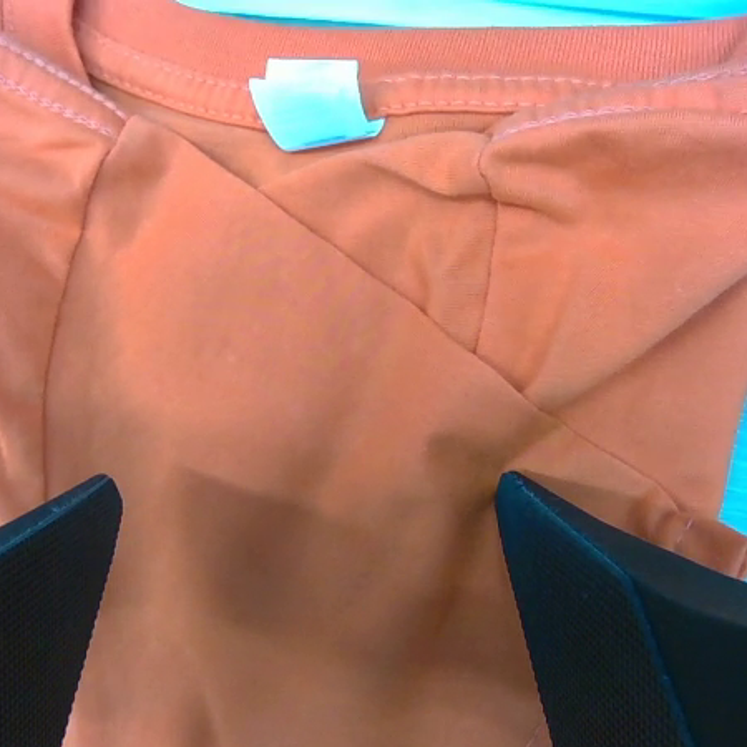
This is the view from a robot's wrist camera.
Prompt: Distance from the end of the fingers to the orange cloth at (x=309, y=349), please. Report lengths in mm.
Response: About 34 mm.

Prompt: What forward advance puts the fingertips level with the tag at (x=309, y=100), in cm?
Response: About 7.7 cm.

